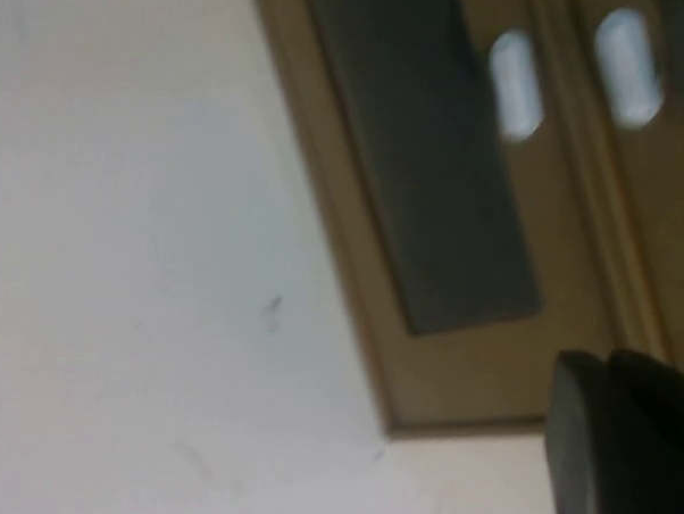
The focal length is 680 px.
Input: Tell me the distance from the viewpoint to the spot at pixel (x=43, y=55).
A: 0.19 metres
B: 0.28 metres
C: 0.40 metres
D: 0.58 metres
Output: B
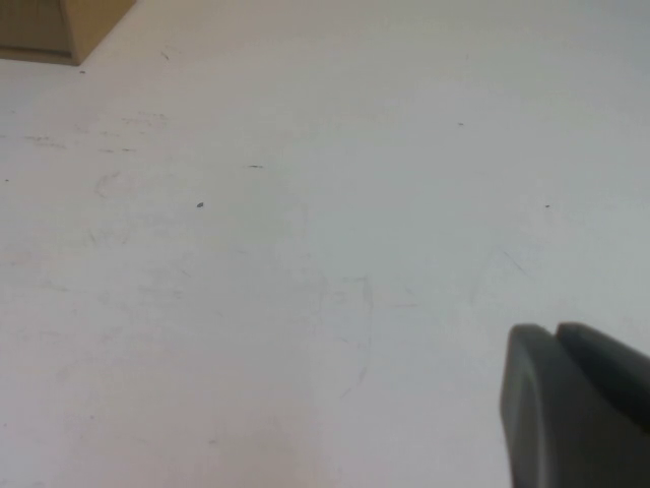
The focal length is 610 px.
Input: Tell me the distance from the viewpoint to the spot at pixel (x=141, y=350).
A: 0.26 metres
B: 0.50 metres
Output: A
